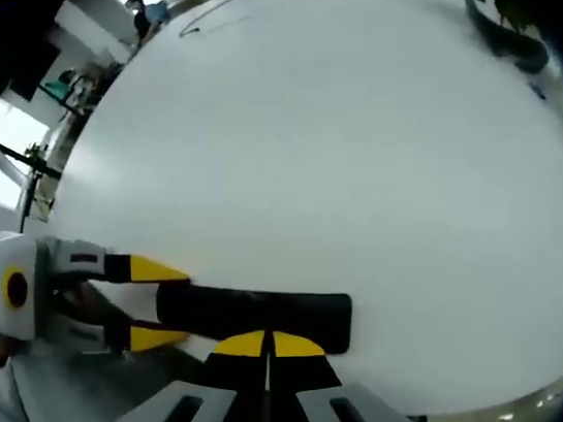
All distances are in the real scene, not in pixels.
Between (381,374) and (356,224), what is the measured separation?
0.345ft

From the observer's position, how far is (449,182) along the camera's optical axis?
12.9 centimetres

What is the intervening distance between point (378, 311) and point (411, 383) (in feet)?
0.208

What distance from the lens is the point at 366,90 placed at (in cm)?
17.6

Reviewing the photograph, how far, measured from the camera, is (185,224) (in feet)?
0.610

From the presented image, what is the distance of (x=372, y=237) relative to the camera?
13.6cm

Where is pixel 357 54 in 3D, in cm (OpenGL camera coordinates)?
(9.2, 18.5, -19.7)

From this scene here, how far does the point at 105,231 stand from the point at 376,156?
332 millimetres

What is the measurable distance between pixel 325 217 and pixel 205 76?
0.279 metres

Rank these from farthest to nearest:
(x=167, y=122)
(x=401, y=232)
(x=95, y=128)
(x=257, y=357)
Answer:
(x=95, y=128) → (x=167, y=122) → (x=401, y=232) → (x=257, y=357)

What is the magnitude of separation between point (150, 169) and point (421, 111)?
300 mm

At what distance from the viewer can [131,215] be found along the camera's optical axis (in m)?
0.219

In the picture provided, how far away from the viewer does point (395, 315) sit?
115 millimetres

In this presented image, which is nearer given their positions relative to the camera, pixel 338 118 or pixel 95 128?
pixel 338 118

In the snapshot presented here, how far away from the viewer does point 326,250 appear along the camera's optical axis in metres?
0.143

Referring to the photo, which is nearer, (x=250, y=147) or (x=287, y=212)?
(x=287, y=212)

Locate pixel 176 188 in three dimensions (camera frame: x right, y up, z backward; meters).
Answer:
(-0.107, 0.025, -0.205)

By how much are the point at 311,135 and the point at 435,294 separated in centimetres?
15.3

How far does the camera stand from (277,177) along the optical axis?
172mm

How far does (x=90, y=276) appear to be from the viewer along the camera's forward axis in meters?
0.104

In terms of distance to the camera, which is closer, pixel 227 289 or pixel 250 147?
pixel 227 289

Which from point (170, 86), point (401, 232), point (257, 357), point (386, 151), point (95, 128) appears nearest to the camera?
point (257, 357)

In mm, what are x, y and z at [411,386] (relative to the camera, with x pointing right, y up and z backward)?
(92, -115, -92)
